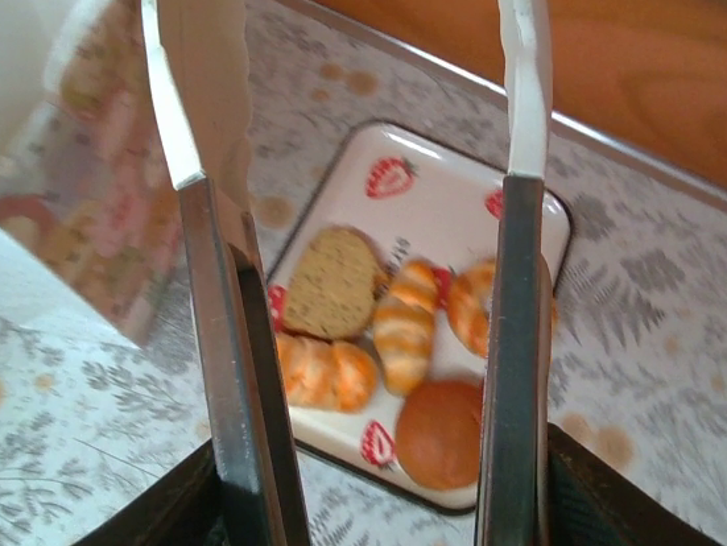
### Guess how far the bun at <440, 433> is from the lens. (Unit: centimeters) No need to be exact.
41

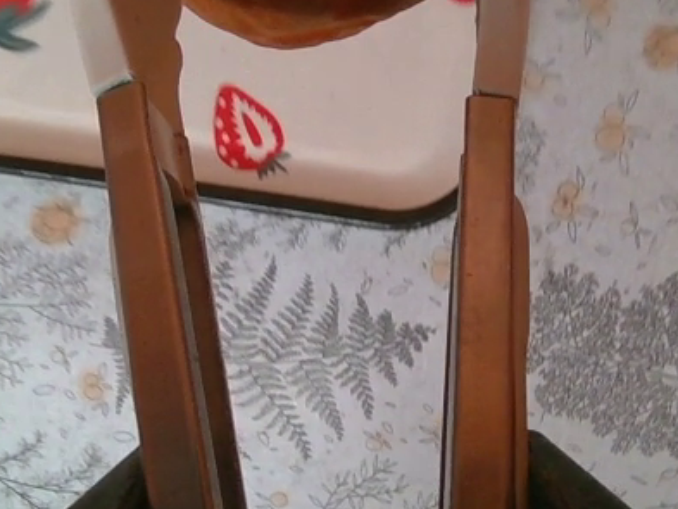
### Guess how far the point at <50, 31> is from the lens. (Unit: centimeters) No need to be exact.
29

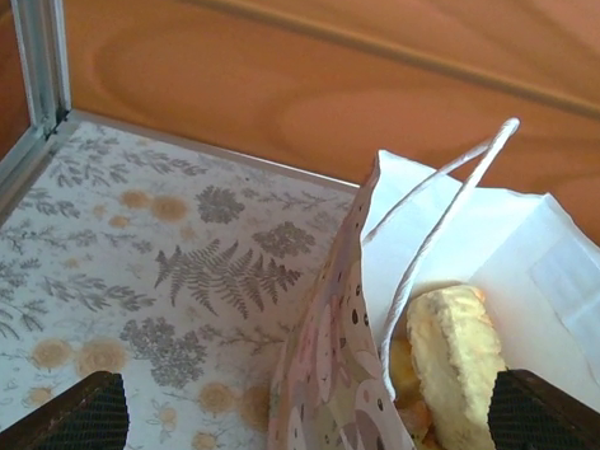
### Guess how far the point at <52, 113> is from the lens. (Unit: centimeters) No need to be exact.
65

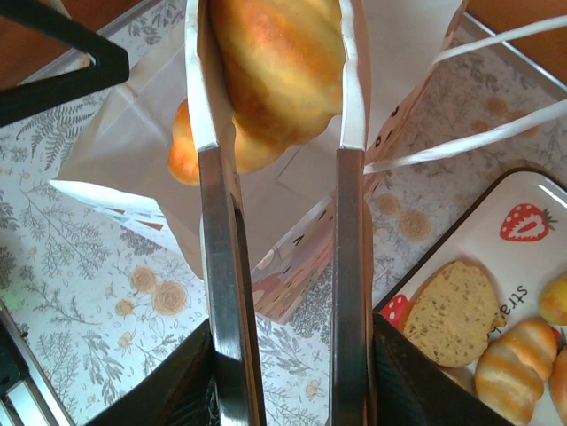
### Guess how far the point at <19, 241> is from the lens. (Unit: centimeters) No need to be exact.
43

